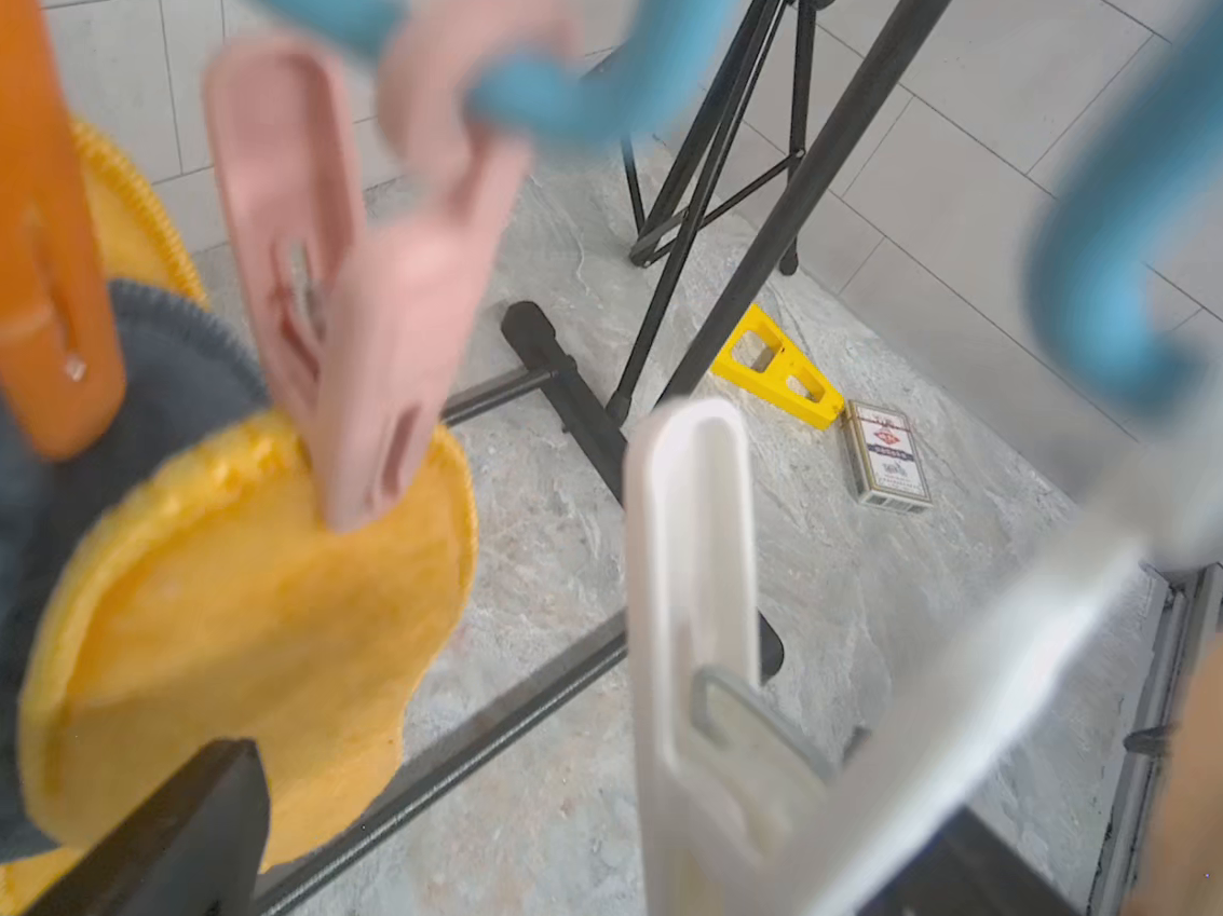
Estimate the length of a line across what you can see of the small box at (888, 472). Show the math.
Physical size ≈ 9.0 cm
Edges: (873, 405), (897, 509)
Apparent size = √((897 - 873)² + (509 - 405)²) = 107 px
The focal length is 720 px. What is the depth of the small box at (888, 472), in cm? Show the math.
Depth = focal length × physical size / apparent size = 720 × 9.0 / 107 = 60.6 cm
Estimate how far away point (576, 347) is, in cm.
60.3
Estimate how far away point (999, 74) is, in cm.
64.3
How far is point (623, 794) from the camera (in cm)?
41.4
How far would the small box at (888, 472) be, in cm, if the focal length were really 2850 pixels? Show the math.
Depth = focal length × physical size / apparent size = 2850 × 9.0 / 107 = 239.7 cm
